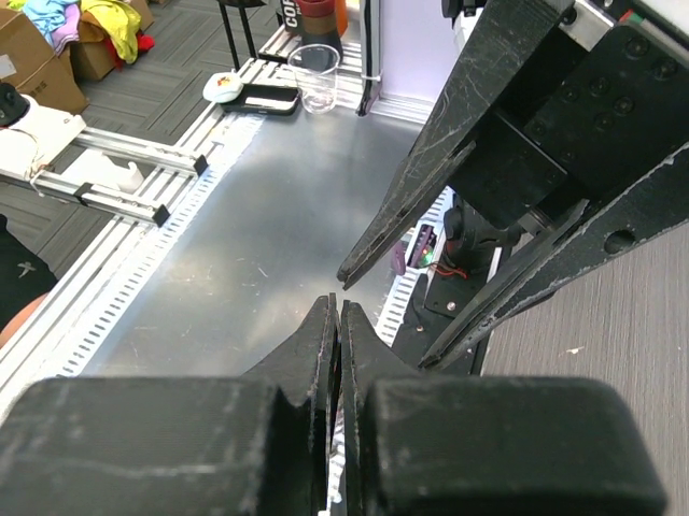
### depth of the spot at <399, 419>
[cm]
3.2 cm.

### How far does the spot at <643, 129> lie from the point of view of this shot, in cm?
13.5 cm.

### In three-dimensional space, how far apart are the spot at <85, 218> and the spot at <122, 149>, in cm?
119.3 cm.

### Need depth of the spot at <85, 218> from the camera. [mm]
1723 mm.

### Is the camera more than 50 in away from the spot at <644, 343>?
No.

